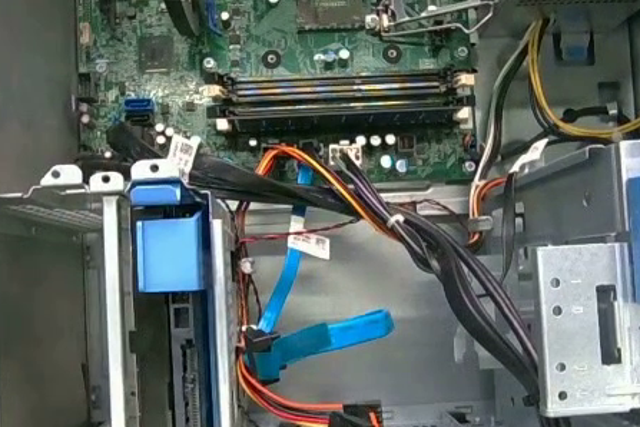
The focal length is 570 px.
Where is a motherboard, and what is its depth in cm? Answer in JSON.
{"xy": [231, 32], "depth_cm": 35.3}
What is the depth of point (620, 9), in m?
0.335
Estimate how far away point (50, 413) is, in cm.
28.2
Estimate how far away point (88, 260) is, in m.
0.358
